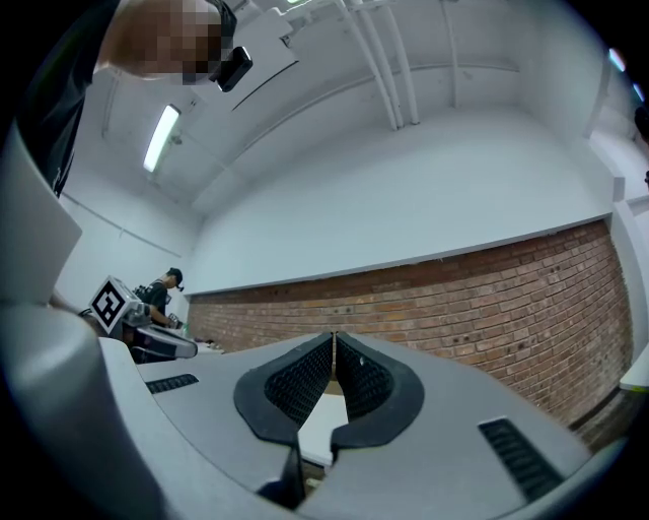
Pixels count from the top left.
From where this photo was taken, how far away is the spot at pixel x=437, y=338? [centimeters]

65.0 cm from the camera.

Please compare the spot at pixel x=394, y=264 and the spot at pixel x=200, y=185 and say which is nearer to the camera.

The nearer one is the spot at pixel x=394, y=264.

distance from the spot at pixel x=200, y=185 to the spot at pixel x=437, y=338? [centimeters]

Just about 365.5 cm.

